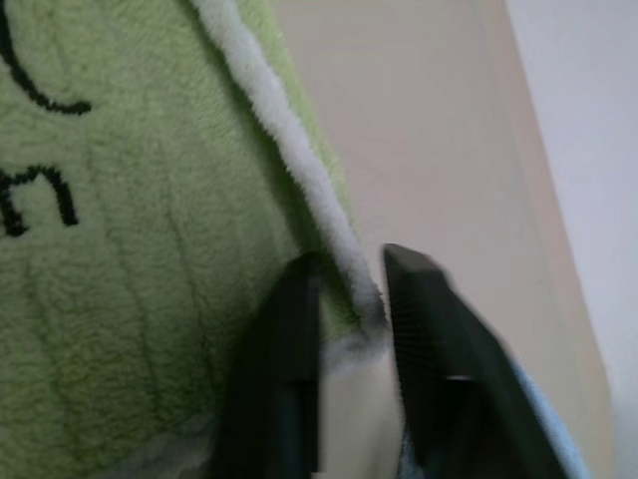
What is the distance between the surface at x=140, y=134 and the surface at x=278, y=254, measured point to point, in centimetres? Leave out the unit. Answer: 3.9
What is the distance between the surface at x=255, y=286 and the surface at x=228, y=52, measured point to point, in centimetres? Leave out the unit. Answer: 5.1
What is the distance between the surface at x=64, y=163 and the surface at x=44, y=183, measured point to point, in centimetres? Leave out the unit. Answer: 0.5
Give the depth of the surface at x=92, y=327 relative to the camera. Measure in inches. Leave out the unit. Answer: 2.6
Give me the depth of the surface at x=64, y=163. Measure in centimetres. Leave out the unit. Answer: 6.6
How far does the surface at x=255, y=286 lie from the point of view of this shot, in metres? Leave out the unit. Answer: 0.087
